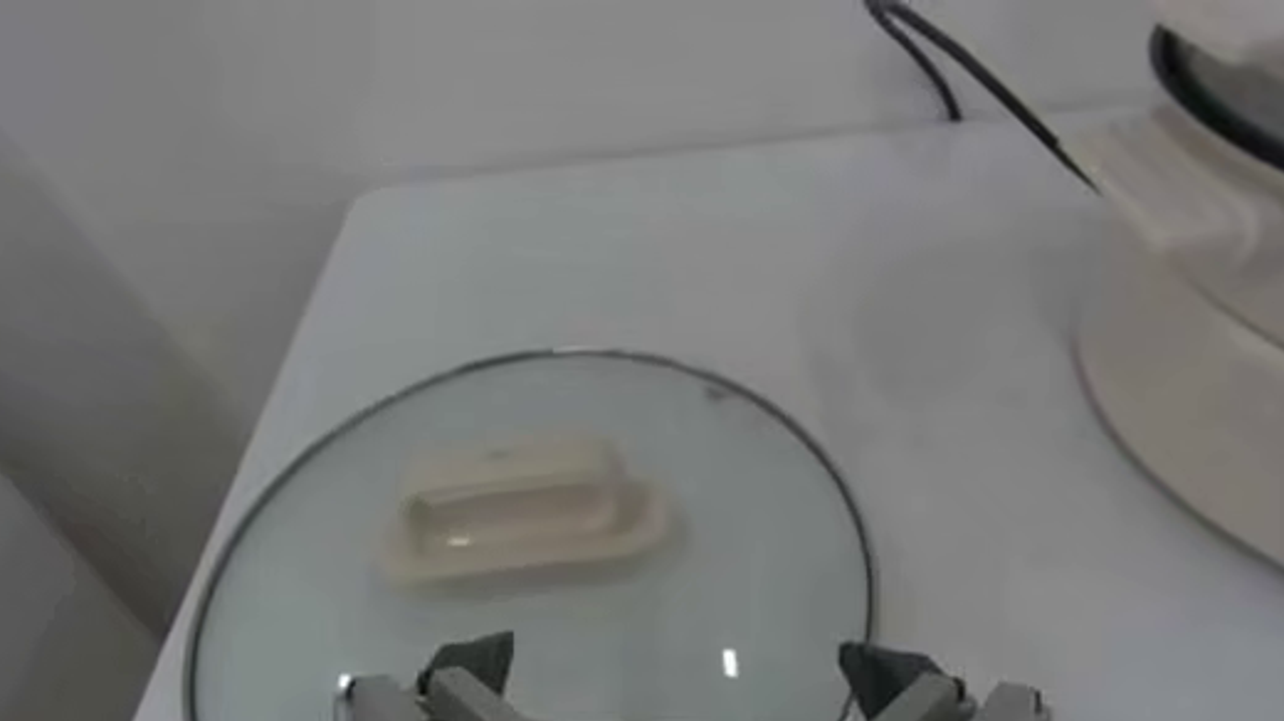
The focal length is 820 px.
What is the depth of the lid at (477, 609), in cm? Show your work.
Real size ≈ 28.4 cm
Endpoints: (187, 720), (836, 473)
Apparent size = √((836 - 187)² + (720 - 473)²) = 694 px
Depth = focal length × real size / apparent size = 820 × 28.4 / 694 = 33.6 cm
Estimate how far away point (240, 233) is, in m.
0.623
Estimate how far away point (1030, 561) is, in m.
0.331
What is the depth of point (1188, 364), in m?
0.312
